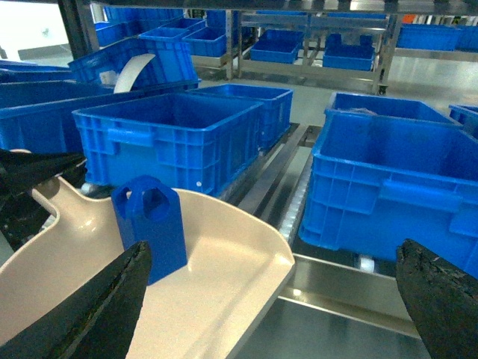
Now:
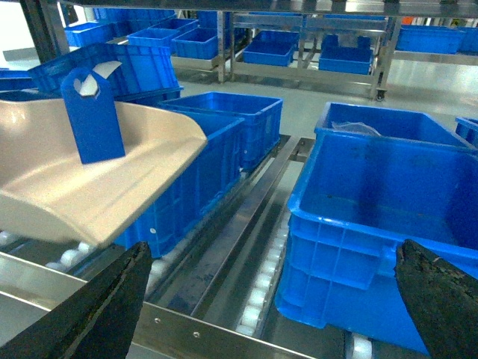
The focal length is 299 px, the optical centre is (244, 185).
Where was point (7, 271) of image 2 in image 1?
hidden
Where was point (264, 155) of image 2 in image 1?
[277, 139]
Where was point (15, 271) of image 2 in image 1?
hidden
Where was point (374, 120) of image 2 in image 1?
[376, 106]
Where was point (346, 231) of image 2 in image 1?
[355, 167]
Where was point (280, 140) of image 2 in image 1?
[290, 127]
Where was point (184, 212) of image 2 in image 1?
[220, 173]
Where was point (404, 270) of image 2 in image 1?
on the gripper
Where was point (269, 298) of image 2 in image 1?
[293, 235]
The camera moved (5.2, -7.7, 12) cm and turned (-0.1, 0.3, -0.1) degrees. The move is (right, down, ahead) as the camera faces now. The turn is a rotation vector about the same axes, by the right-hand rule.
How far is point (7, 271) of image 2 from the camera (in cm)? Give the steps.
Same point in image 1: hidden, so can't triangulate
Estimated depth ≈ 46.4 cm
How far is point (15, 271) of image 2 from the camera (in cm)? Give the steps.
Same point in image 1: hidden, so can't triangulate
Estimated depth ≈ 45.6 cm
